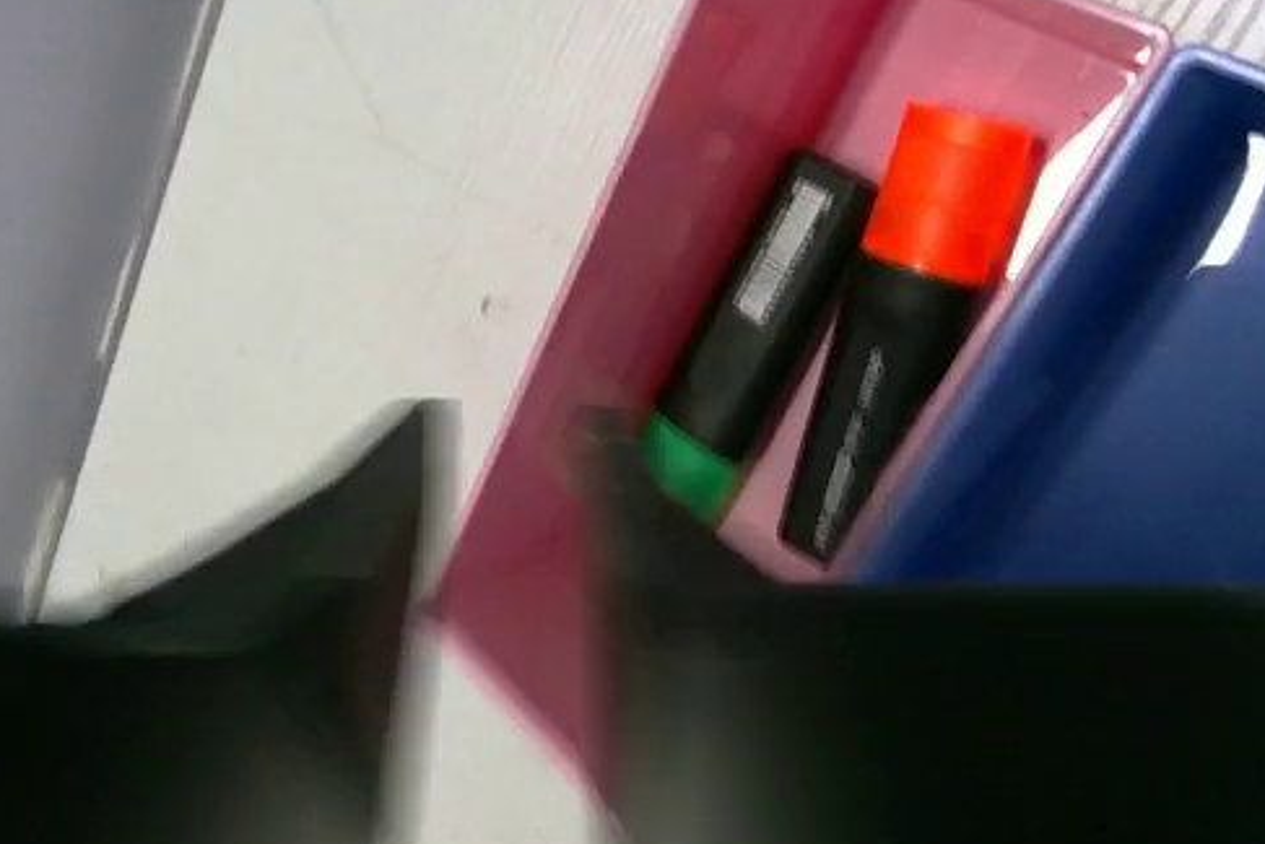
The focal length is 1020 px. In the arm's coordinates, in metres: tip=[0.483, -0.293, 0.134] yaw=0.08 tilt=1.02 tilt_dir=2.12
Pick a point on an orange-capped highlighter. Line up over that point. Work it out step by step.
Orange-capped highlighter: at (957, 190)
Where the gripper would land: (802, 376)
Offset right in the picture ≈ 0.036 m
Offset up in the picture ≈ 0.039 m
Picture right, in the arm's axes = (cos(yaw), sin(yaw)) = (cos(0.08), sin(0.08)) = (0.997, 0.080)
Picture up, in the arm's axes = (-sin(yaw), cos(yaw)) = (-0.080, 0.997)
Move = offset right × picture right + offset up × picture up = 0.036 × (0.997, 0.080) + 0.039 × (-0.080, 0.997) = (0.033, 0.042) m
New position = tip + move = (0.483, -0.293) + (0.033, 0.042) = (0.516, -0.251) m
Distance to move = √(0.033² + 0.042²) = 0.053 m
Lined up before the move (within 0.02 m)? 0.053 ≥ 0.02, so no
